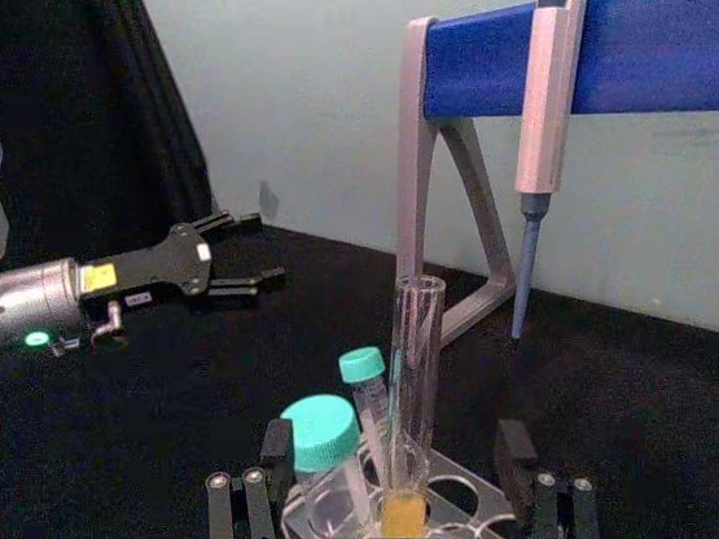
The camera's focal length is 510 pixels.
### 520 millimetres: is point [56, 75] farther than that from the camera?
yes

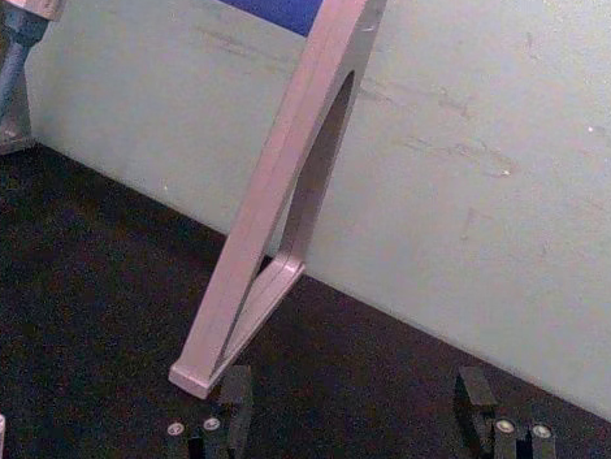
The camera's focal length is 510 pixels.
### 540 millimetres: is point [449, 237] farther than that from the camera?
no

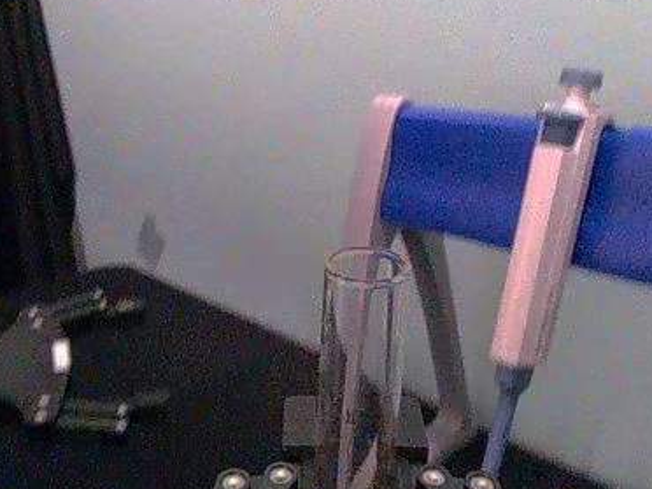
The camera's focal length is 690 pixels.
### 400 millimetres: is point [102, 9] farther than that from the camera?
yes

